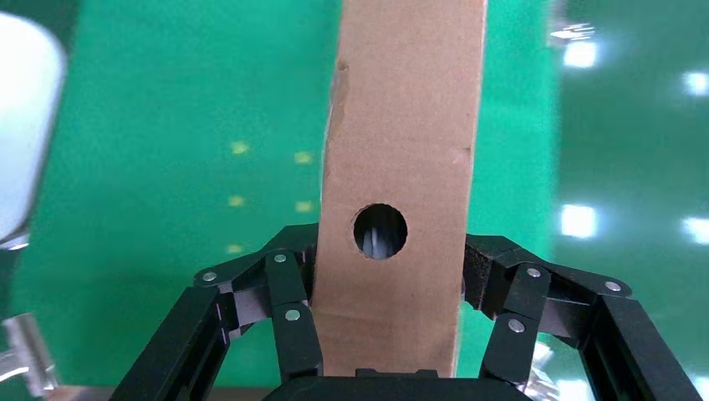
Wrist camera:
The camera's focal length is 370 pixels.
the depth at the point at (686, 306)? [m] 0.509 metres.
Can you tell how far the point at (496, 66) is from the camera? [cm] 49.3 centimetres.
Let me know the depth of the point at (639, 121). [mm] 529 millimetres.
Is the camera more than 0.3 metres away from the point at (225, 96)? Yes.
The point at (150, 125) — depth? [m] 0.393 metres.
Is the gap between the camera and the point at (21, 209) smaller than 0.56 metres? Yes.
